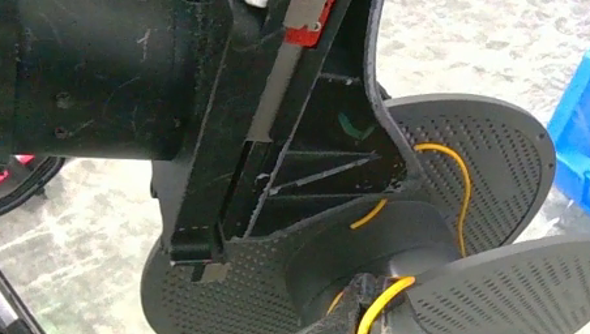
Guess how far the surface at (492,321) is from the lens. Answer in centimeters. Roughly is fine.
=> approximately 18cm
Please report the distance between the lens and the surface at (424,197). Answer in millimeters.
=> approximately 239mm
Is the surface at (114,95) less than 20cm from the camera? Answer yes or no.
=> yes
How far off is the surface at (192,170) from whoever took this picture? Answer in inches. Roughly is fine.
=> approximately 5in
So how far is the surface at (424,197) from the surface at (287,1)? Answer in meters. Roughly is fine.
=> approximately 0.15m
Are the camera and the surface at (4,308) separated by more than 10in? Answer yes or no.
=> yes
